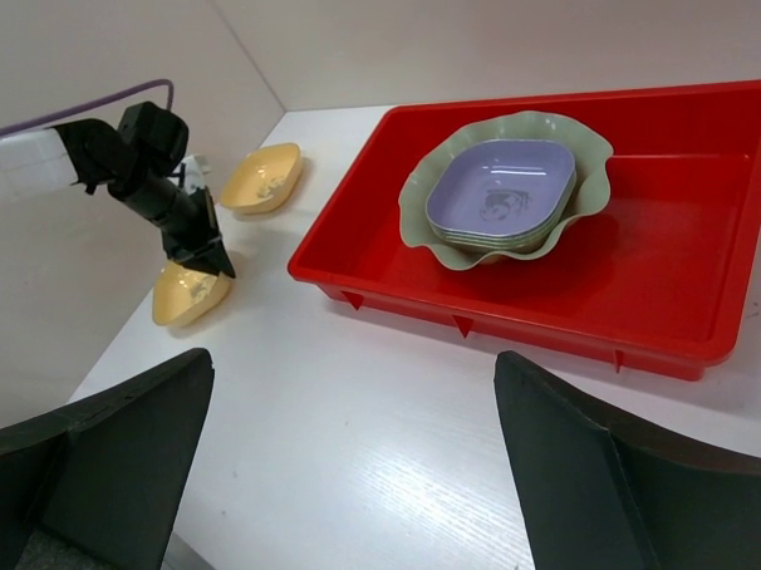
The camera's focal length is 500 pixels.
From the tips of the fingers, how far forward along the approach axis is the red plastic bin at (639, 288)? 22.0 cm
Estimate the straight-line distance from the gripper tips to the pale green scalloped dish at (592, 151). 44.8 cm
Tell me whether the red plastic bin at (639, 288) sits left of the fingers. nope
